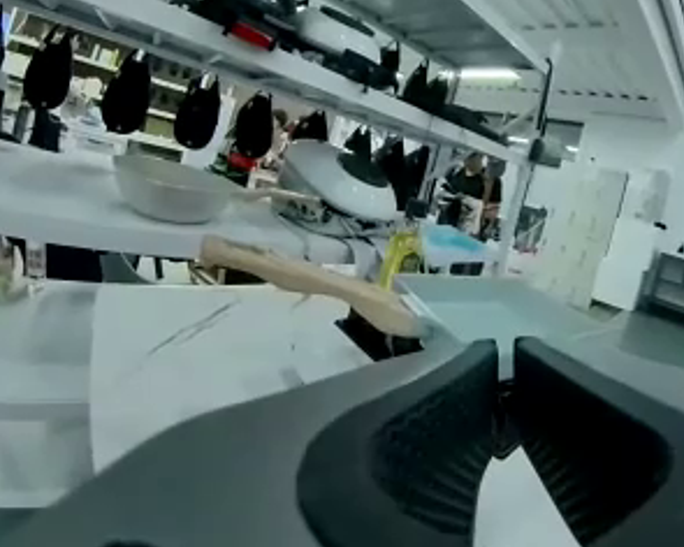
Estimate the distance from the camera to the surface at (682, 304). Measure in m. Roughly is fine. Answer: 2.6
Is the surface at (664, 290) out past 2 m from the camera? (Y/N) Answer: Y
Would you say the surface at (678, 38) is behind the surface at (193, 84), depth-wise, from the camera's view? (Y/N) Answer: Y
